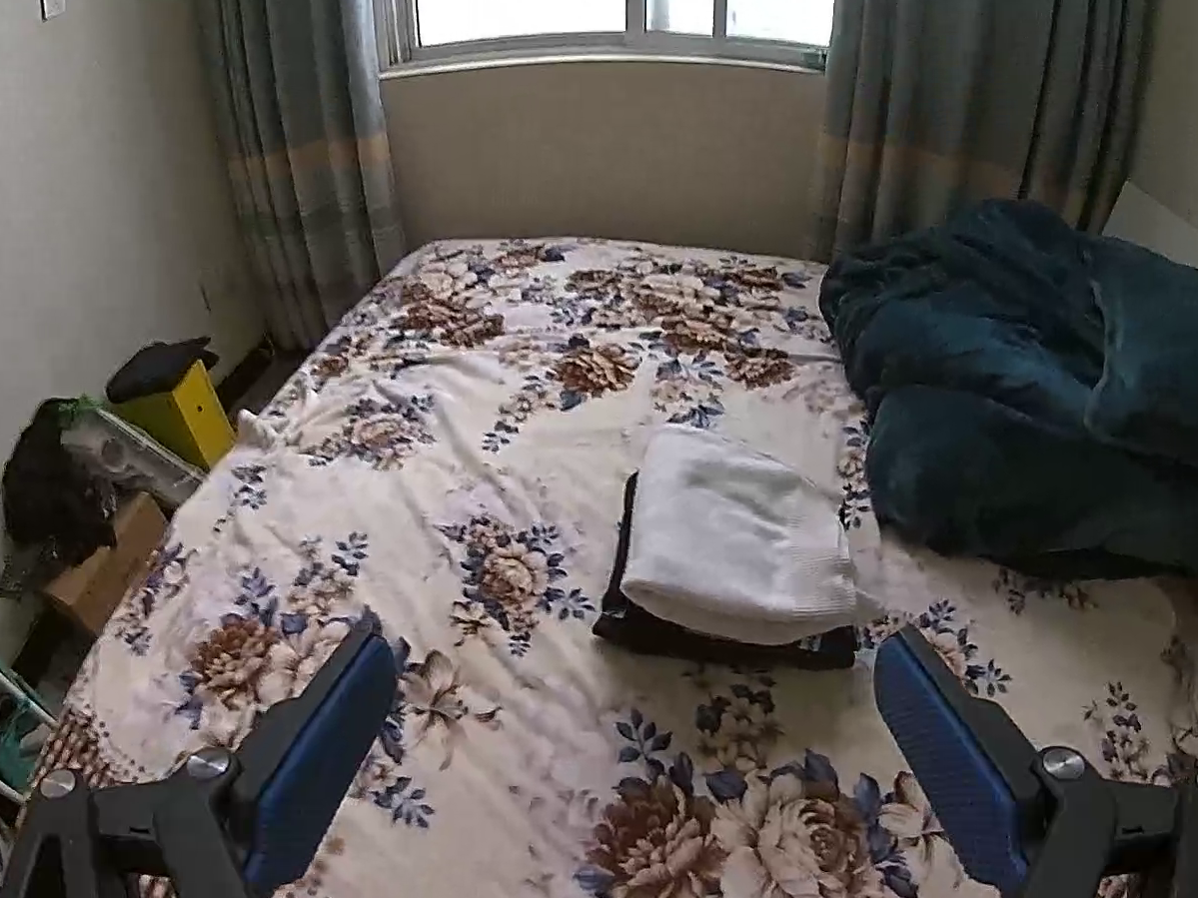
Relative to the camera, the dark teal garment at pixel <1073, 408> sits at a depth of 25 in.
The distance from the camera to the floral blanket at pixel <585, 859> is 19 in.
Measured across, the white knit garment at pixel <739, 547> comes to 10 in.
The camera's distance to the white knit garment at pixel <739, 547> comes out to 25 in.
